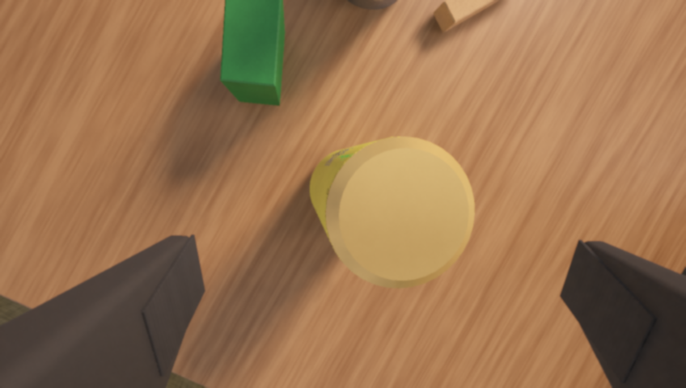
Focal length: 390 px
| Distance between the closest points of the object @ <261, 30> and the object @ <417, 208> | 44 mm |
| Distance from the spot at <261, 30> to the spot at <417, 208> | 116 mm |
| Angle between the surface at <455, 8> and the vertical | 90° |
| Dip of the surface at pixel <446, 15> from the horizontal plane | 89° |
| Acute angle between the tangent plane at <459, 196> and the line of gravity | 90° |
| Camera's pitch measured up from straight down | 9° |
